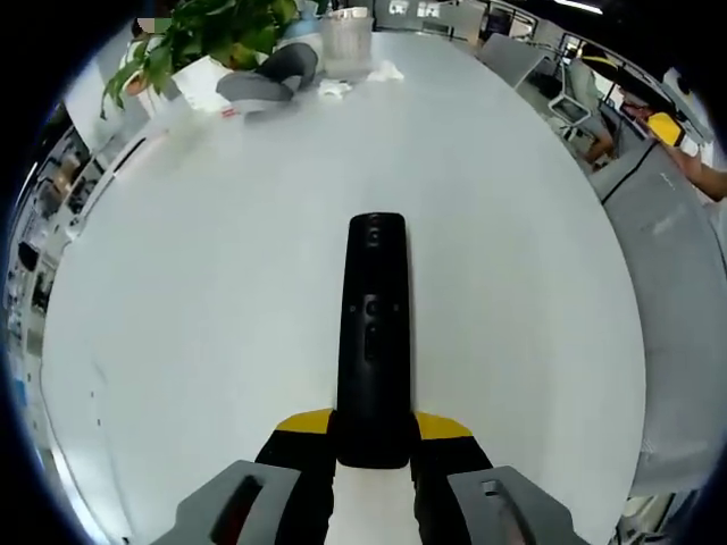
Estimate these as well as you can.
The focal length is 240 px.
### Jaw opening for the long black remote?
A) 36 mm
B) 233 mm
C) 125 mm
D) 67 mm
A)

